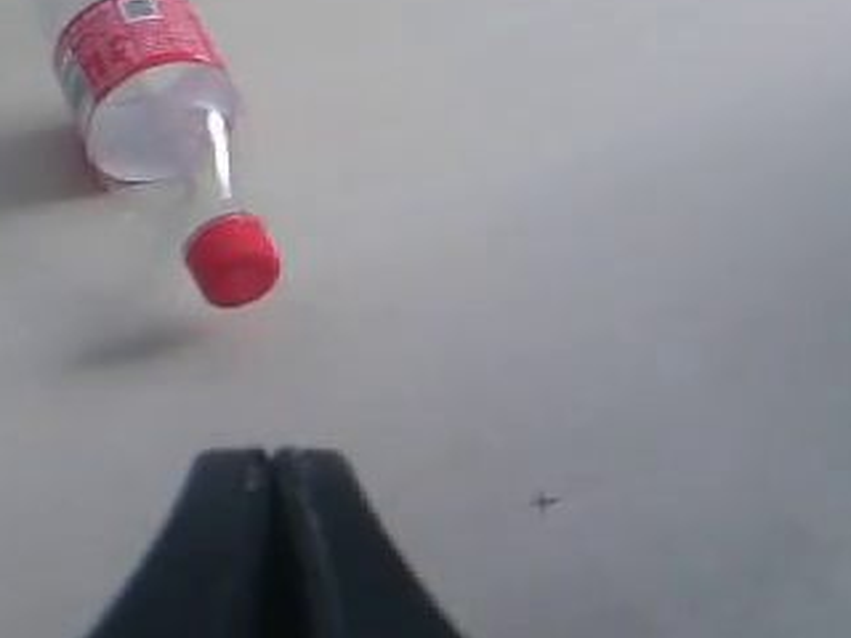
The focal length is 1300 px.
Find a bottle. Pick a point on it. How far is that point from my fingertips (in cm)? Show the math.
Where the fingertips would meet: pixel (287, 547), depth ≈ 12.0 cm
Bottle: pixel (152, 97), depth ≈ 48.5 cm
Ahead = object depth - fingertip depth = 48.5 - 12.0 = 36.5 cm
Right of the fingertips ≈ -4.5 cm
Down from the fingertips ≈ -7.0 cm
Straight-line distance = √(ahead² + right² + down²) = √(36.5² + (-4.5)² + (-7.0)²) = 37.4 cm
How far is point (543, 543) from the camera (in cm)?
42.2
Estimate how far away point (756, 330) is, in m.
0.48
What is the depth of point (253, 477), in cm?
10.9
